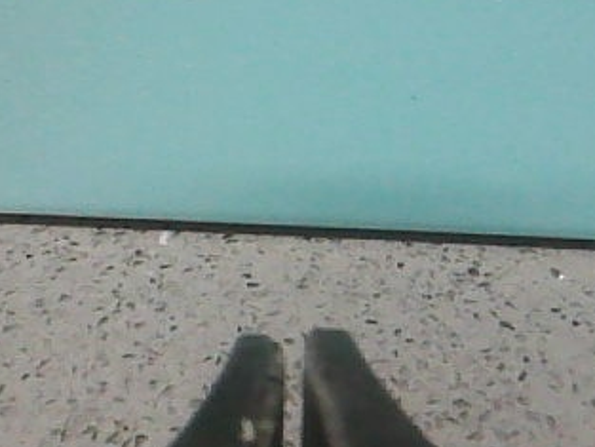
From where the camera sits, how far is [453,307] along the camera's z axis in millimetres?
199

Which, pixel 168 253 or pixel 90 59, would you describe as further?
pixel 168 253

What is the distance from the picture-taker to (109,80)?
0.189m

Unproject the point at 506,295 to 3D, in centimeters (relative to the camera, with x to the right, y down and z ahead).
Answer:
(4.5, 1.5, 20.2)

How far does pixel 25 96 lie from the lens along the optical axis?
0.632 feet

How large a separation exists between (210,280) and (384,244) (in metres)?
0.041

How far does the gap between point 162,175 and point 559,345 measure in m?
0.091

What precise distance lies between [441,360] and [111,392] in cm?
6.5

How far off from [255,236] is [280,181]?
0.058 feet

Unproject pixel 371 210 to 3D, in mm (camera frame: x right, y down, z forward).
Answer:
(17, -3, 209)

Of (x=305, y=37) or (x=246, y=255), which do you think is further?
(x=246, y=255)

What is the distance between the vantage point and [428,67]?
0.183m

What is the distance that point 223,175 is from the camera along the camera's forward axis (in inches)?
8.04

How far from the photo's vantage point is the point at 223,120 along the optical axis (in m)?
0.194

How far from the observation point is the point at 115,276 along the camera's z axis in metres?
0.204

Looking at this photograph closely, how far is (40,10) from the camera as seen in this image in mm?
179

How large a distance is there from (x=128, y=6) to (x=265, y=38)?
0.088 ft

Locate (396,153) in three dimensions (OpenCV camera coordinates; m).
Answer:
(0.021, -0.015, 0.197)

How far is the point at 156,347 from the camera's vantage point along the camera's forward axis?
0.188 metres

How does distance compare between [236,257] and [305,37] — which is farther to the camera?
[236,257]

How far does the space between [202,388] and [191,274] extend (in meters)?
0.032
